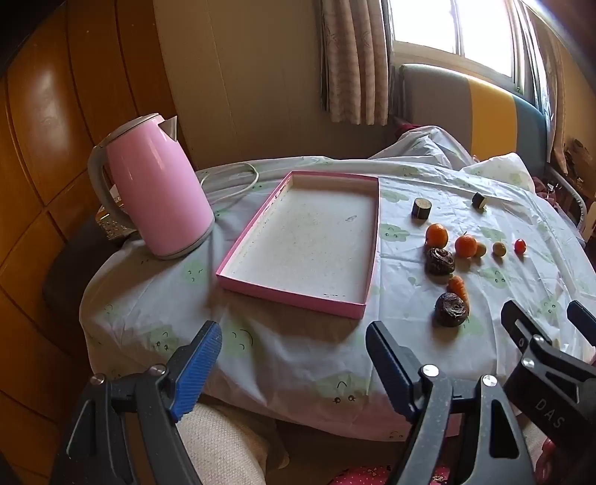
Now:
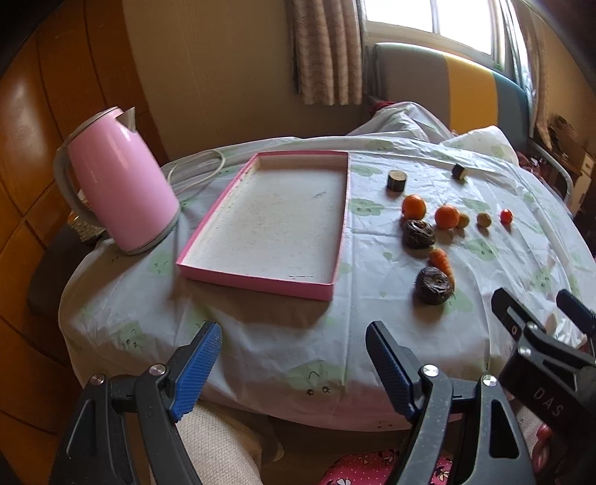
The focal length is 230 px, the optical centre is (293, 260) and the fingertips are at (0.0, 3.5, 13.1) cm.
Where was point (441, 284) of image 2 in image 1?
[458, 309]
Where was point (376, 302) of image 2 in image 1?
[399, 322]
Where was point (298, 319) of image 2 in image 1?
[330, 334]
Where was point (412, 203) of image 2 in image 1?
[435, 232]
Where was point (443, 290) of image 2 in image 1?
[460, 314]
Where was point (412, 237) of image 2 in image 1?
[434, 264]
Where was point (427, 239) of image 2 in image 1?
[448, 267]
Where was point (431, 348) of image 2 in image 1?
[445, 366]
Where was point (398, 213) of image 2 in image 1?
[422, 240]
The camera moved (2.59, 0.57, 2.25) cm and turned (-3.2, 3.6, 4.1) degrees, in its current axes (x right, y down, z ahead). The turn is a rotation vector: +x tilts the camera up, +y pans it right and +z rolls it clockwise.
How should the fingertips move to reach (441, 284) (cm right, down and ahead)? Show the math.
Same point in image 1: (458, 309)
Lens distortion: too large to triangulate
Depth by eye ≈ 20.4 cm
Right of the camera ≈ 15.6 cm
Down from the camera ≈ 2.5 cm
From the fingertips = (right, down, depth) - fingertips = (15.6, 2.5, 20.4) - (0.0, 3.5, 13.1) = (15.6, -1.0, 7.3) cm
Between the fingers? no
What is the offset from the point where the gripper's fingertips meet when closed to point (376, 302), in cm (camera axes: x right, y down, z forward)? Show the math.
Same point in image 1: (399, 322)
Lens distortion: too large to triangulate
Depth by eye ≈ 22.5 cm
Right of the camera ≈ 8.6 cm
Down from the camera ≈ 4.3 cm
From the fingertips = (right, down, depth) - fingertips = (8.6, 4.3, 22.5) - (0.0, 3.5, 13.1) = (8.6, 0.8, 9.4) cm
Between the fingers? no
